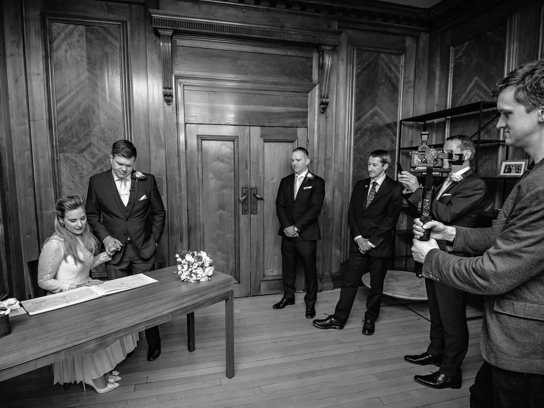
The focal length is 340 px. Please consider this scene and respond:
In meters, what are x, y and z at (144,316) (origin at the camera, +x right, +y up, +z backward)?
(-0.71, -0.62, -1.83)

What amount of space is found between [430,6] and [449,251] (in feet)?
13.6

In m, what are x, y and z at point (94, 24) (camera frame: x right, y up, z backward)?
(-1.89, 1.90, -3.53)

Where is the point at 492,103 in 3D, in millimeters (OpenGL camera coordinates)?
(2310, 1054, -3765)

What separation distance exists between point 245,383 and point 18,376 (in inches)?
73.7

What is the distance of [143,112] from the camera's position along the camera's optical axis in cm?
373

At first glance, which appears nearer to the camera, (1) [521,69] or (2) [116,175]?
(1) [521,69]

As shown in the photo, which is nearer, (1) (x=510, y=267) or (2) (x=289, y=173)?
(1) (x=510, y=267)

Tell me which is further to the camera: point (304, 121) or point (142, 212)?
point (304, 121)

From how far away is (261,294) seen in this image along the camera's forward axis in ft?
14.4

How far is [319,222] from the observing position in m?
4.50

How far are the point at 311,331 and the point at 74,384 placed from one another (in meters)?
2.09

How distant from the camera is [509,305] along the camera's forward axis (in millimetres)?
1281

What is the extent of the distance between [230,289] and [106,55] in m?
2.91

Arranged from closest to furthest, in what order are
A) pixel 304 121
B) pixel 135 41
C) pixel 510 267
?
pixel 510 267
pixel 135 41
pixel 304 121

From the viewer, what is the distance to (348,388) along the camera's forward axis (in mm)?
2454

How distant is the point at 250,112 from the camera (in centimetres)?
416

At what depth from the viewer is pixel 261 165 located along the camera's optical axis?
14.0 ft

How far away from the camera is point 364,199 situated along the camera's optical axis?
358cm

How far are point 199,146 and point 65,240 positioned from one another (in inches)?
80.7

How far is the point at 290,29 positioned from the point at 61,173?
10.1 feet

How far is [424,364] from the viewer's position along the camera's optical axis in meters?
2.83

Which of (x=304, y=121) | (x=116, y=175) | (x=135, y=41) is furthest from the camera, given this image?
(x=304, y=121)
